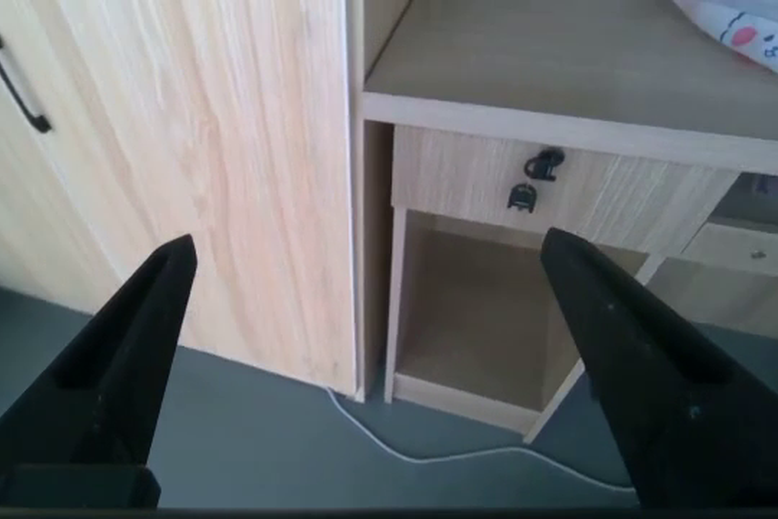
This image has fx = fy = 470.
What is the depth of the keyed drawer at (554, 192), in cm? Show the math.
Actual size ≈ 29.1 cm
Edges: (393, 170), (710, 214)
Apparent size = √((710 − 393)² + (214 − 170)²) = 320 px
Depth = focal length × actual size ÷ apparent size = 470 × 29.1 ÷ 320 = 42.7 cm
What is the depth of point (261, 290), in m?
0.718
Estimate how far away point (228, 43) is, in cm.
42.5
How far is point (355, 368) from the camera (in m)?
0.817
